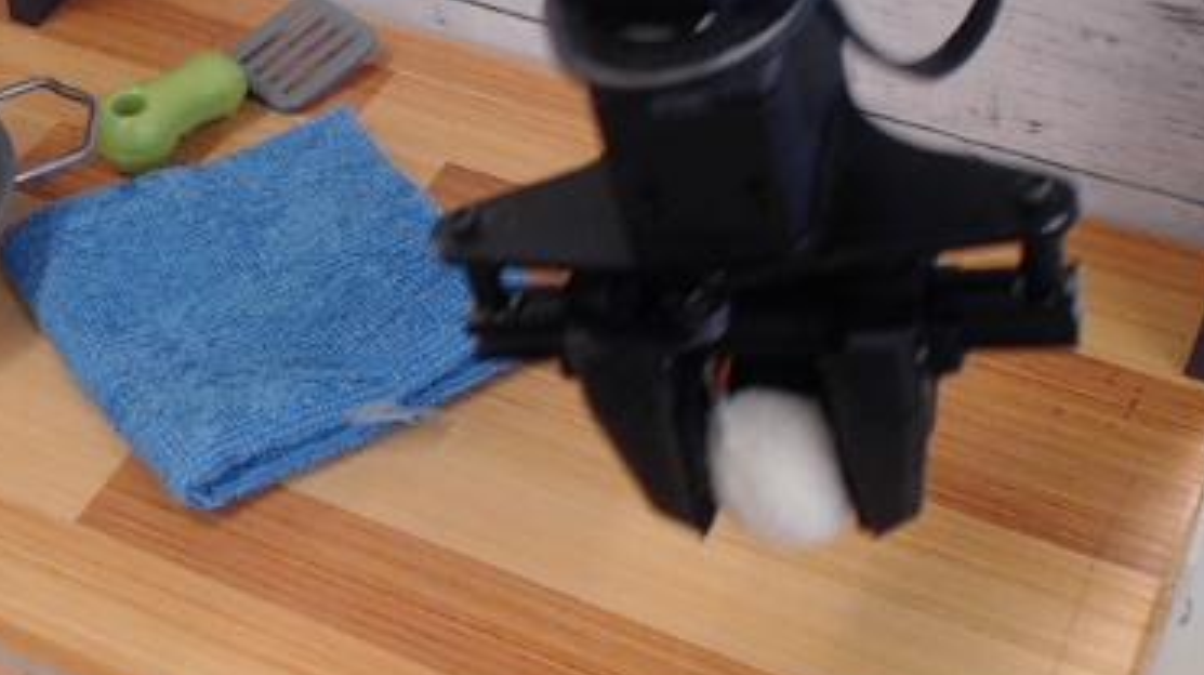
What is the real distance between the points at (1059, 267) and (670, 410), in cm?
6.7
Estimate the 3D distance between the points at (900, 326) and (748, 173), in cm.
3.7
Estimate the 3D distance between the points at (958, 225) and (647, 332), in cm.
5.5
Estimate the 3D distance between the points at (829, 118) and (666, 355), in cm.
4.7
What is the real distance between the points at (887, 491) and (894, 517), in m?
0.008
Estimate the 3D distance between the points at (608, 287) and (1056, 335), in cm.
7.1
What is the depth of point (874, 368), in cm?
31.4
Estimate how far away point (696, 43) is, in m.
0.28
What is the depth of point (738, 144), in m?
0.29
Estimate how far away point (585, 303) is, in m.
0.33
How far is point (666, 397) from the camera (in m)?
0.34
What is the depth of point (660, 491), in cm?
35.3
